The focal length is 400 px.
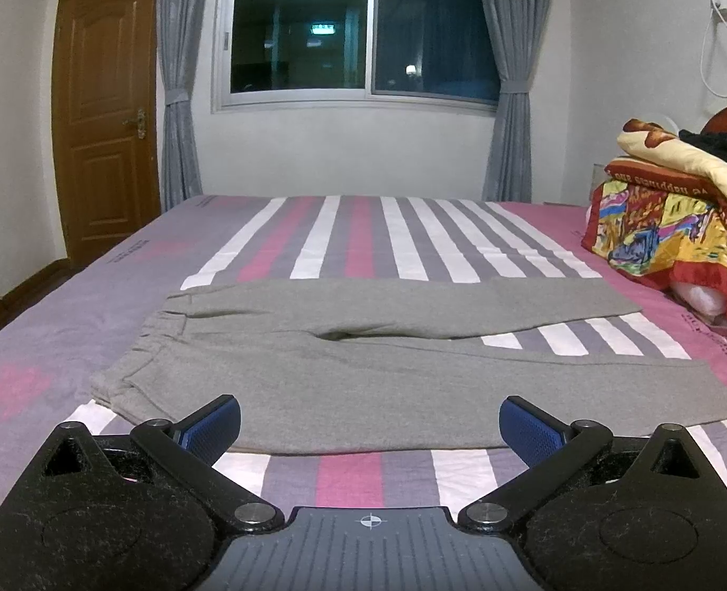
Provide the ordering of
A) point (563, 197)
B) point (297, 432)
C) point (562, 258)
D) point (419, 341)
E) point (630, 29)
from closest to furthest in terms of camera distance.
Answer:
point (297, 432)
point (419, 341)
point (562, 258)
point (630, 29)
point (563, 197)

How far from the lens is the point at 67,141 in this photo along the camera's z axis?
1827mm

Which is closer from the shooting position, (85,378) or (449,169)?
(85,378)

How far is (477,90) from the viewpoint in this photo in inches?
78.91

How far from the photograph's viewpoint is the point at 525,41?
176.3 centimetres

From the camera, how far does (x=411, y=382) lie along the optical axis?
1.499ft

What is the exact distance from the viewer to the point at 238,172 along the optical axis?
206.1 centimetres

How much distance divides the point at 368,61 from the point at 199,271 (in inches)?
68.37

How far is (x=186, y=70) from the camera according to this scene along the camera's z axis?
5.573ft

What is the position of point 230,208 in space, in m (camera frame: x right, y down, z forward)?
(-0.453, -0.296, 1.281)

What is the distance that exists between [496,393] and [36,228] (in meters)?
2.697

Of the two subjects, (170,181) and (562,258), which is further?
(170,181)

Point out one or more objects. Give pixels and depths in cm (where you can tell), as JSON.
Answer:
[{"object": "dark window", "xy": [355, 23]}, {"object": "grey pants", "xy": [371, 361], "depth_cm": 49.1}, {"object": "grey curtain", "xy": [176, 70], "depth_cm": 166.6}, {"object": "brown door", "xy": [105, 113], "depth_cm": 180.6}, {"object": "bed", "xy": [123, 298], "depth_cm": 63.0}]

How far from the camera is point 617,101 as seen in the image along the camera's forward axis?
152.9 centimetres

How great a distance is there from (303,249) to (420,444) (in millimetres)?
608

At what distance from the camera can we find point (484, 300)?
0.673 meters

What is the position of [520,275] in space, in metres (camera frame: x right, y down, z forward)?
(0.321, -0.041, 0.769)

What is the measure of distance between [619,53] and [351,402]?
83.44 inches
